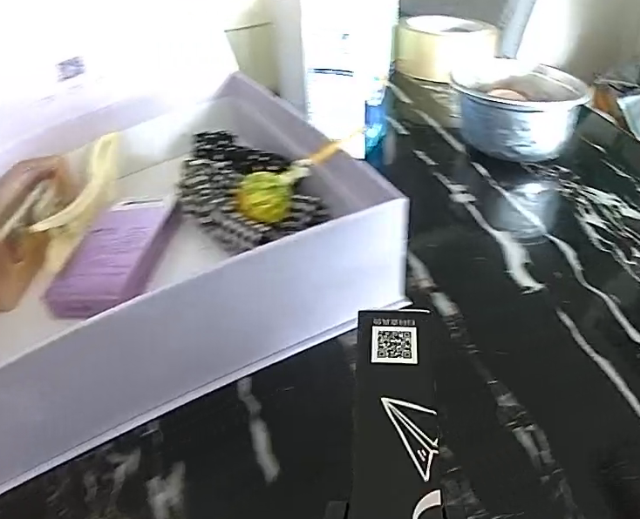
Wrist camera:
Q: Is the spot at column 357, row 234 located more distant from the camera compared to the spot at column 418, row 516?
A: yes
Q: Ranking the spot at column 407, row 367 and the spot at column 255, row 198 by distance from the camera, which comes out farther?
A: the spot at column 255, row 198
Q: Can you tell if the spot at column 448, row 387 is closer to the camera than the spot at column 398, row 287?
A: yes
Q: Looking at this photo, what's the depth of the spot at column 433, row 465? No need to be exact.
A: roughly 4 in
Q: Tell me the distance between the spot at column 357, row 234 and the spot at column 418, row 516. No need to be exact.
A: roughly 5 in
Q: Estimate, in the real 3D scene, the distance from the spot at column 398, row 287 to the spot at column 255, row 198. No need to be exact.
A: roughly 3 in
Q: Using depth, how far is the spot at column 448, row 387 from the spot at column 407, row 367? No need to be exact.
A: roughly 4 in
